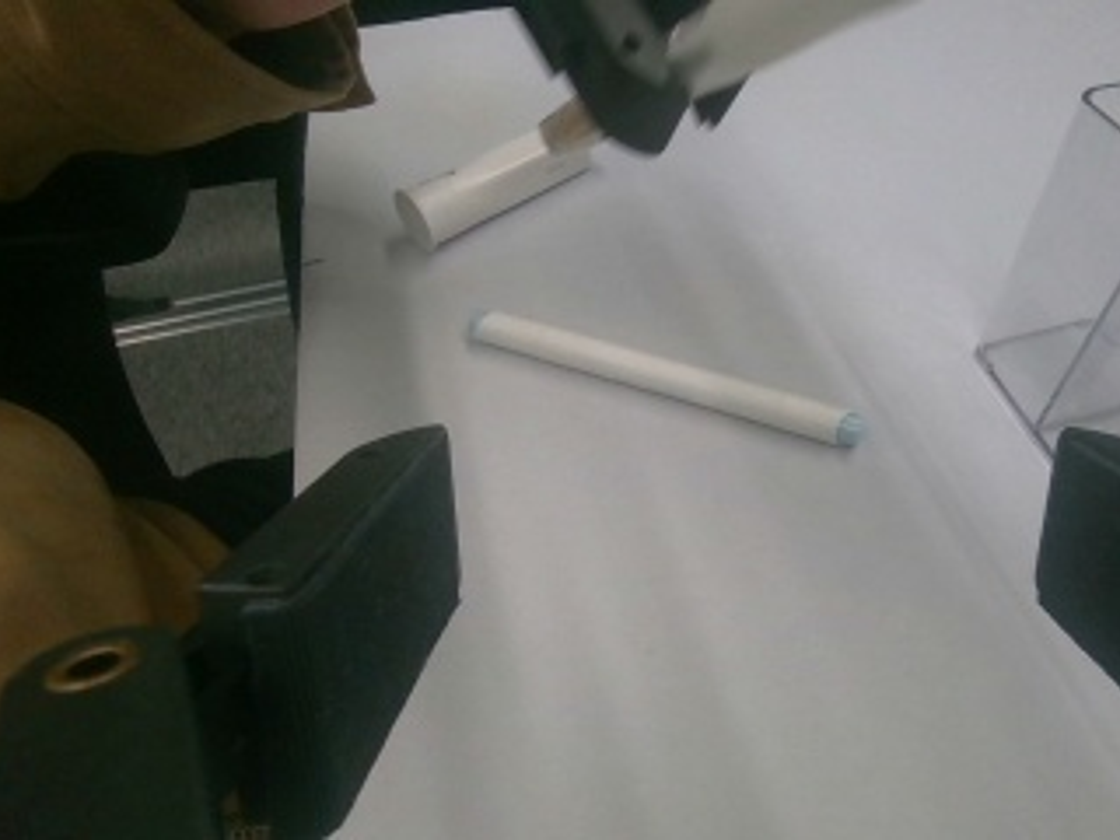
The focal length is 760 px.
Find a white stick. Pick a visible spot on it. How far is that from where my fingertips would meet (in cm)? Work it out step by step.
Where the fingertips would meet: at (724, 478), depth ~ 11.2 cm
White stick: at (659, 376), depth ~ 26.5 cm
Ahead = object depth - fingertip depth = 26.5 - 11.2 = 15.3 cm
Right of the fingertips ~ -1.0 cm
Down from the fingertips ~ -2.4 cm
Total distance = sqrt(ahead**2 + right**2 + down**2) = sqrt(15.3**2 + (-1.0)**2 + (-2.4)**2) = 15.5 cm
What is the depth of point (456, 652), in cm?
21.4
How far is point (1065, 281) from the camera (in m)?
0.229
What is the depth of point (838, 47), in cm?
43.1
